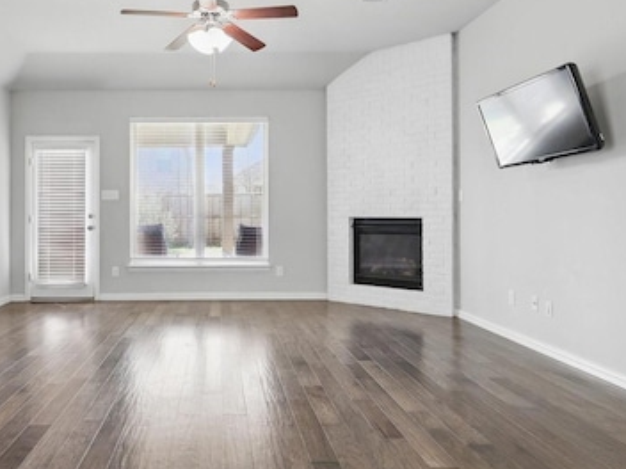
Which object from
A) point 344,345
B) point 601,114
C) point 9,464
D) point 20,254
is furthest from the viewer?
point 20,254

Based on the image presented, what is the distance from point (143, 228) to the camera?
6.87 metres

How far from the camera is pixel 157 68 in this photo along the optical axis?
630 cm

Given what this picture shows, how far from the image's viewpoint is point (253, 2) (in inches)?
187

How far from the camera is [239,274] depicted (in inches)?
276

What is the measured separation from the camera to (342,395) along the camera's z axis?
3329 millimetres

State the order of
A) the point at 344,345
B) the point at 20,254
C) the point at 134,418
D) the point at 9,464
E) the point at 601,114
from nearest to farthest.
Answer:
the point at 9,464 < the point at 134,418 < the point at 601,114 < the point at 344,345 < the point at 20,254

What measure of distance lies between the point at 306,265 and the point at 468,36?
125 inches

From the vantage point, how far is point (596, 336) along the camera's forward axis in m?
4.01

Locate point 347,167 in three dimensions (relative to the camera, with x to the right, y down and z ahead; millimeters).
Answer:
(377, -811, 6820)

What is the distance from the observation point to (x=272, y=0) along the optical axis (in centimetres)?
475

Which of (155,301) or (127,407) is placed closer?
(127,407)

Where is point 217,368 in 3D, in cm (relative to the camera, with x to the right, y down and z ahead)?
(-66, 91, 377)

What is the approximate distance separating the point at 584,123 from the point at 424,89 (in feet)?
8.61

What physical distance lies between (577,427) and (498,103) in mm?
2454

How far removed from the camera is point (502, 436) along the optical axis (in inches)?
111

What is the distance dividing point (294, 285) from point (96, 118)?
10.8 ft

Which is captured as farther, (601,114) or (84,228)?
(84,228)

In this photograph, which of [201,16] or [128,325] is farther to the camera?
[128,325]

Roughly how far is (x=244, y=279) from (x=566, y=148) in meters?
4.13

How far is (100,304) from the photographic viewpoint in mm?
6468

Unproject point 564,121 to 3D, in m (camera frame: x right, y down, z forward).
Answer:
(1.59, -0.74, 3.89)

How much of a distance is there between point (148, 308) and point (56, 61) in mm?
3056
